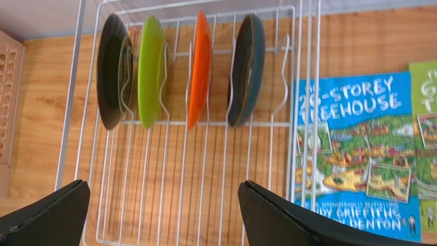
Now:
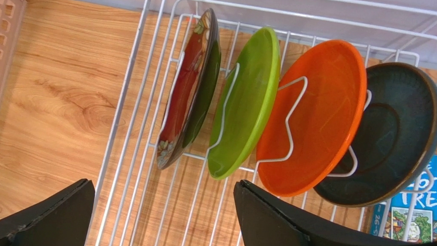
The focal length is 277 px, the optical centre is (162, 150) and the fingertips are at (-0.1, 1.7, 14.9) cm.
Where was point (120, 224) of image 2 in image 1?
[104, 188]
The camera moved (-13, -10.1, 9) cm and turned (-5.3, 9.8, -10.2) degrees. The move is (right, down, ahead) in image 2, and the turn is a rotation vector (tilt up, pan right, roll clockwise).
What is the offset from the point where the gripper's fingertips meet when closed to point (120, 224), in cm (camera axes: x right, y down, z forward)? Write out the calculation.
Same point in image 1: (104, 188)
Lens distortion: small
With the camera's turn undone = (104, 188) rotated by (5.3, -9.8, 10.2) degrees = (49, 148)
Shift in y = 148 - 224 = -76 px
Pixels from centre = 148 - 150 = -2 px
Depth = (focal length * move down - pixels from centre * move ahead) / shift = (277 * (-10.1) - (-2) * 9) / (-76) = (-2797.7 - (-18)) / (-76) = -2779.7 / (-76) = 36.6 cm
Right of the camera = (x - centre x) * depth / focal length = (120 - 162) * 36.6 / 277 = -5.5 cm
Down from the camera = (y - centre y) * depth / focal length = (224 - 150) * 36.6 / 277 = 9.8 cm
Offset = (right, down, depth) - fingertips = (-5.5, 9.8, 36.6) - (-0.1, 1.7, 14.9) = (-5.4, 8.1, 21.7) cm
Would closing now pinch that exact spot? no
